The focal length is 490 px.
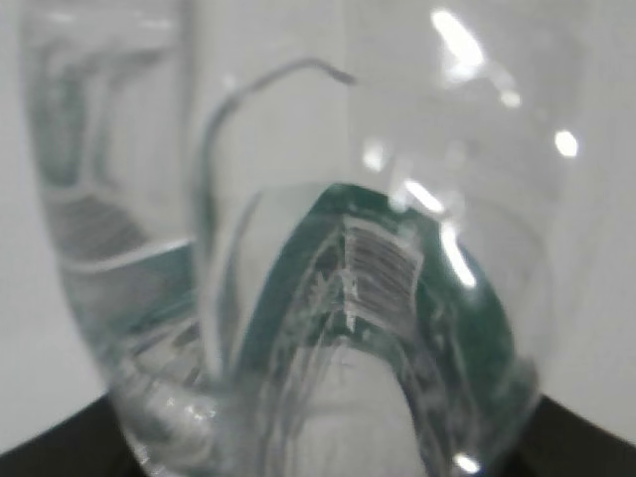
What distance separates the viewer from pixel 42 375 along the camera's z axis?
302 mm

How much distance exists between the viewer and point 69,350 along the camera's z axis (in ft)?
1.064

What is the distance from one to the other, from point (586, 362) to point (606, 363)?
12mm

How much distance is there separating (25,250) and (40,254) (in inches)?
0.45

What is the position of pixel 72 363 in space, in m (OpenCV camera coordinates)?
(-0.164, 0.094, 0.326)

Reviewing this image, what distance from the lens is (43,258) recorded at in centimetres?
29.5

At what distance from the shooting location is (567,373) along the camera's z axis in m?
0.327

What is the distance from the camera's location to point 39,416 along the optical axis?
0.991 feet

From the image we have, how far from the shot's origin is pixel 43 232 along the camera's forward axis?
29.3 cm

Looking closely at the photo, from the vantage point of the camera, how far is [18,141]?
271mm

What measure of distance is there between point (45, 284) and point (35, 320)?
22 millimetres

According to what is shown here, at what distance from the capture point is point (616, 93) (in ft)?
1.166

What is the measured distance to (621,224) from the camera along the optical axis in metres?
0.338

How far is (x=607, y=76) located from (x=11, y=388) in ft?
1.449

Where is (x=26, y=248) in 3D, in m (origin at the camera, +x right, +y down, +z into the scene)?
(-0.169, 0.016, 0.282)

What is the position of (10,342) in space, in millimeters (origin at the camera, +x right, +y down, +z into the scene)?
(-174, 68, 277)

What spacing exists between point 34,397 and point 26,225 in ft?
0.348
